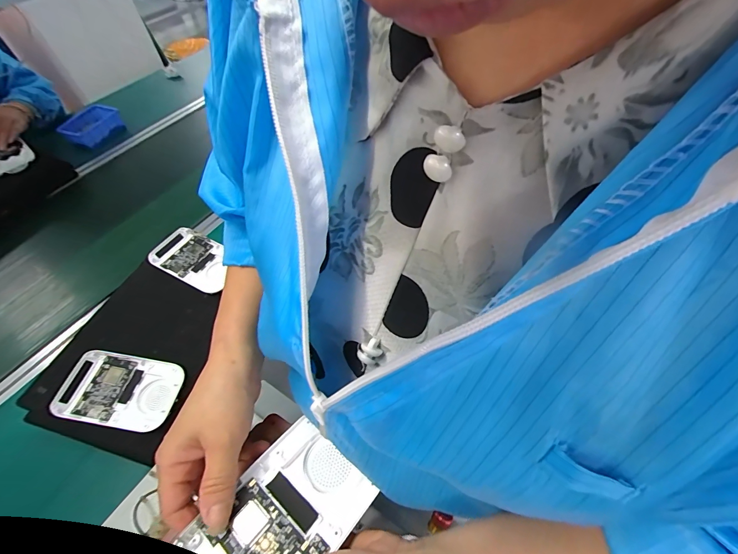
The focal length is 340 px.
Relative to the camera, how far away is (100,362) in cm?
57.9

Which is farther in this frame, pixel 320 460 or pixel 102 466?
pixel 102 466

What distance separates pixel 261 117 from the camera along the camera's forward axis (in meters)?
0.201

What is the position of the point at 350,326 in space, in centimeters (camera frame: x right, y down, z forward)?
(-1.1, 2.9, 20.0)

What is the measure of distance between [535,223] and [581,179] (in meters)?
0.021

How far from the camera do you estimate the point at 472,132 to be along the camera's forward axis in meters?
0.126

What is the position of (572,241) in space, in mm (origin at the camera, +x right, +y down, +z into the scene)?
(62, -11, 102)

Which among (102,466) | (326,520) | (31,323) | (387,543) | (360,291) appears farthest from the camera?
(31,323)

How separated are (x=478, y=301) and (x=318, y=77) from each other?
0.382 feet

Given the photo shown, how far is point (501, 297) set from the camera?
0.116 meters

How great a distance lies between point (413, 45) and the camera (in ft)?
0.415

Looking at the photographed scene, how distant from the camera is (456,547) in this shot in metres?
0.236

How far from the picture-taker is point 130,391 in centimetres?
54.9

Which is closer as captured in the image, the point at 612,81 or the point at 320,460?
the point at 612,81

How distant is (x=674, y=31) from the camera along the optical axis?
0.091 meters

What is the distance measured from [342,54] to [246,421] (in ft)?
0.926

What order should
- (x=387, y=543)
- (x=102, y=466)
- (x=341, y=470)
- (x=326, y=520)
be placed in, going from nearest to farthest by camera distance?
1. (x=387, y=543)
2. (x=326, y=520)
3. (x=341, y=470)
4. (x=102, y=466)

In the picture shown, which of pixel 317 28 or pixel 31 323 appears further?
pixel 31 323

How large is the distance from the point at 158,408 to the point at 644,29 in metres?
0.652

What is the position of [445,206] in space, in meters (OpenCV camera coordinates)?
(0.032, -0.030, 0.141)

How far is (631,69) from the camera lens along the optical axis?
97 mm

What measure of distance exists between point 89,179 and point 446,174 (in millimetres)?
1612

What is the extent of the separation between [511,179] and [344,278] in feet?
0.325
